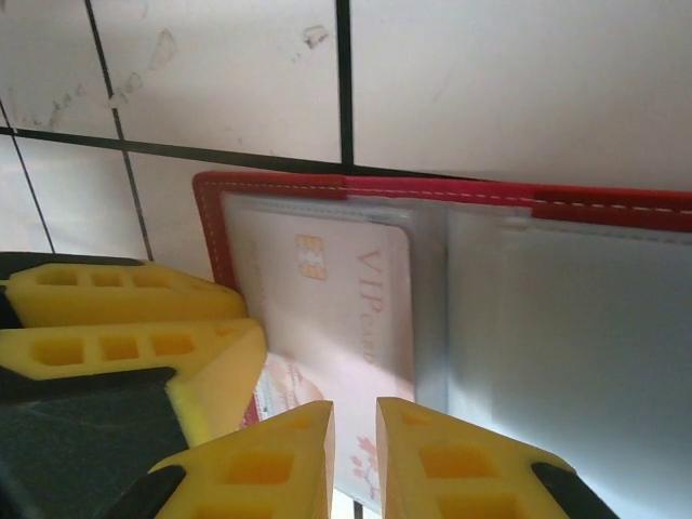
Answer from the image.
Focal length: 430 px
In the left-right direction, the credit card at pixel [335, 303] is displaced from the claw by 0.2 inches to the left.
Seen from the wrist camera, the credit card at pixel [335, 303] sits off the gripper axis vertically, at 0.5 inches up.
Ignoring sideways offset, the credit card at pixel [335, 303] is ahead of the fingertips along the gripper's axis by 1.1 inches.
